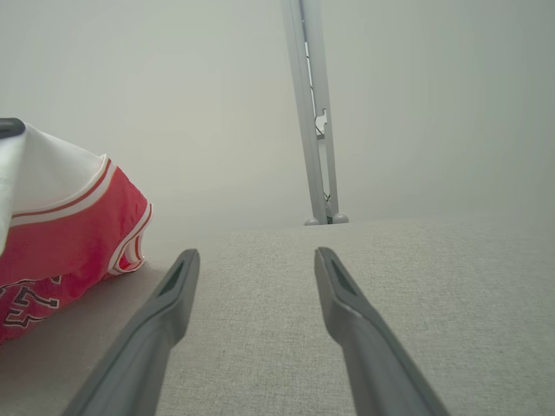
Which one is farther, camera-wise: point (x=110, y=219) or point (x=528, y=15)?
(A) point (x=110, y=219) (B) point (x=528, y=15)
(B) point (x=528, y=15)
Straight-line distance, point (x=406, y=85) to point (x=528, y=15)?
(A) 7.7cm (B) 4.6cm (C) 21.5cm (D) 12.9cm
(C) 21.5cm
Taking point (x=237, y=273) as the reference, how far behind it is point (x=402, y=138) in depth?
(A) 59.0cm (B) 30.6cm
(B) 30.6cm
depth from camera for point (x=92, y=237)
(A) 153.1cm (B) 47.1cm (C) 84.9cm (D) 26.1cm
(D) 26.1cm
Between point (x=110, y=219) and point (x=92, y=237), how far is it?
2.4cm
